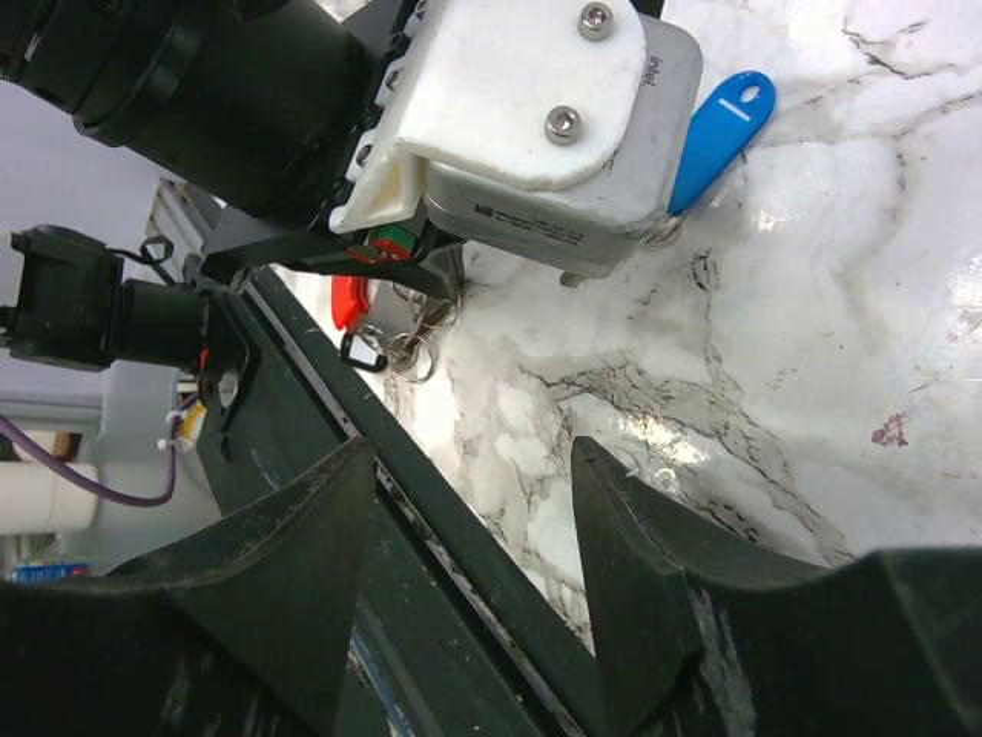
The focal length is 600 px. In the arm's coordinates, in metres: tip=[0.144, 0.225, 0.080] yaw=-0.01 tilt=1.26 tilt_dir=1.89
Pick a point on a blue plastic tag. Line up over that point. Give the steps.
Blue plastic tag: pixel (738, 108)
Spot straight below the gripper: (627, 468)
Error right in the image ≈ 0.053 m
Error up in the image ≈ 0.103 m
Image right, in the arm's axes = (cos(yaw), sin(yaw)) = (cos(-0.01), sin(-0.01)) = (1.000, -0.010)
Image up, in the arm's axes = (-sin(yaw), cos(yaw)) = (0.010, 1.000)
Move = error right * image right + error up * image up = 0.053 * (1.000, -0.010) + 0.103 * (0.010, 1.000) = (0.054, 0.102) m
Goal = tip + move = (0.144, 0.225) + (0.054, 0.102) = (0.198, 0.327) m
Distance to move = sqrt(0.054^2 + 0.102^2) = 0.115 m
Lined up already (within 0.02 m)? 0.115 >= 0.02, so no
